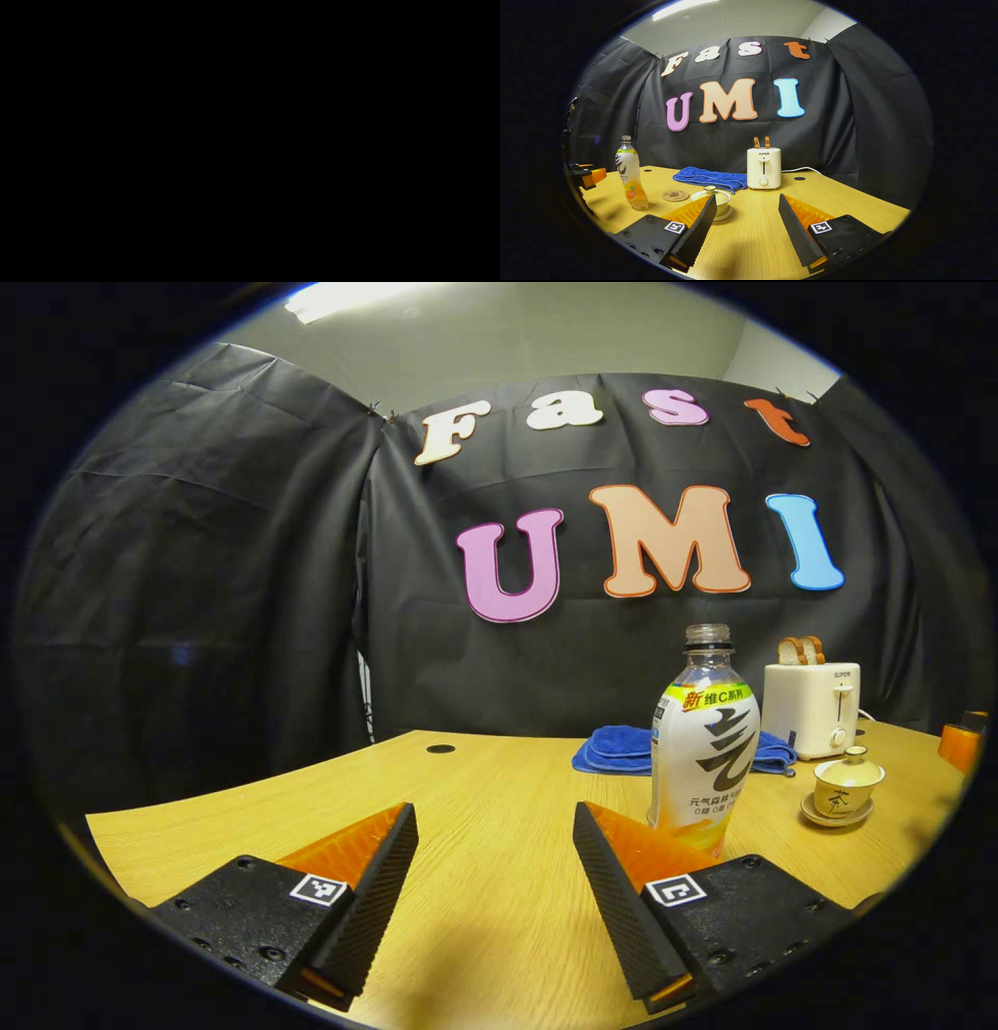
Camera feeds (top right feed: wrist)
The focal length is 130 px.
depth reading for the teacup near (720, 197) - 0.252m.
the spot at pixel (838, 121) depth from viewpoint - 0.648m.
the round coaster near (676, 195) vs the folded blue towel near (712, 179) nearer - The round coaster.
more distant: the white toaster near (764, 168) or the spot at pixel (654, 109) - The spot at pixel (654, 109).
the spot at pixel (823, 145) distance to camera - 0.698m.
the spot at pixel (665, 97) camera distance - 0.901m.
